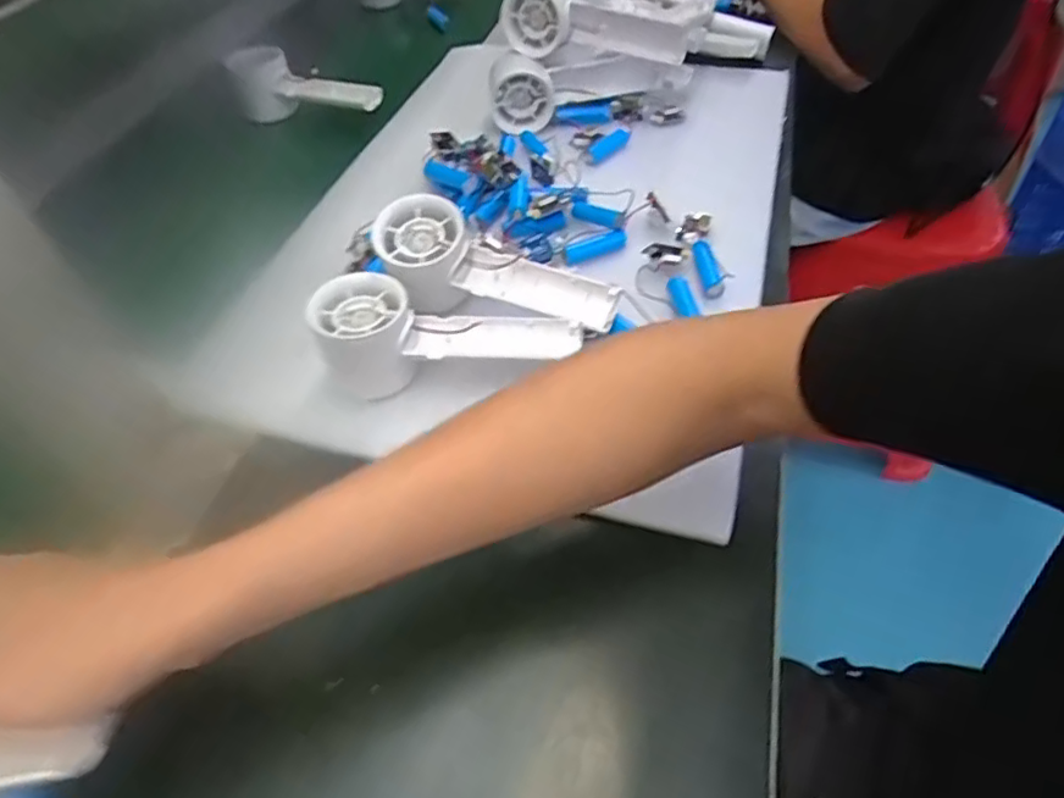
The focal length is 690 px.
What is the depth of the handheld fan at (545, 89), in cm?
62.0
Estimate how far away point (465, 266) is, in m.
0.415
